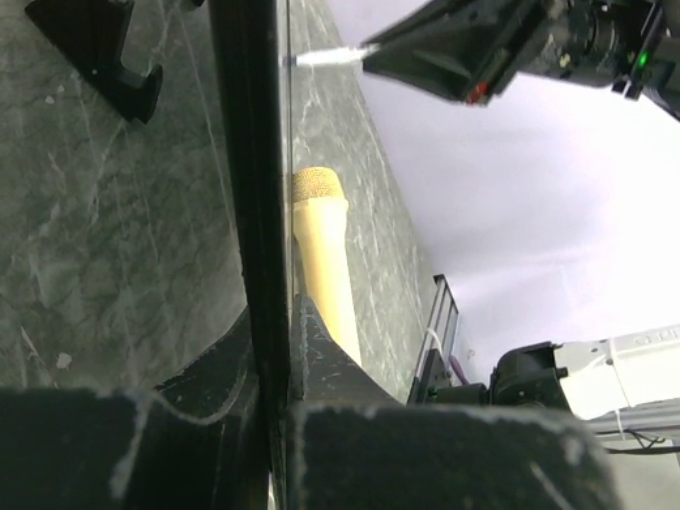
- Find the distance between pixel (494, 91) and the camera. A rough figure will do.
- Roughly 38 centimetres.
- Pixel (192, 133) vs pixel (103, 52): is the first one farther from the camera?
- yes
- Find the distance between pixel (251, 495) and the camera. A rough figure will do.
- I'd estimate 7 centimetres.
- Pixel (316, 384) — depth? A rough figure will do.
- I'd estimate 8 centimetres.
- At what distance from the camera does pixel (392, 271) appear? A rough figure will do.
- Looks like 62 centimetres.
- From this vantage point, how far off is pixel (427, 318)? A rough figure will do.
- The camera is 70 centimetres from pixel (427, 318).
